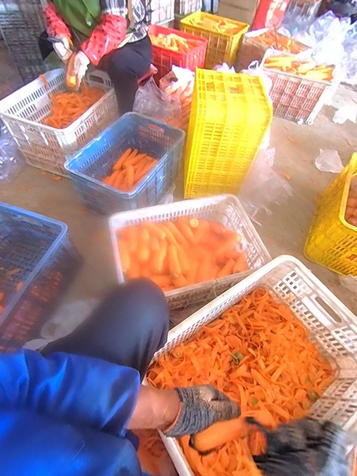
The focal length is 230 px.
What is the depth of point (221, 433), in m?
0.359
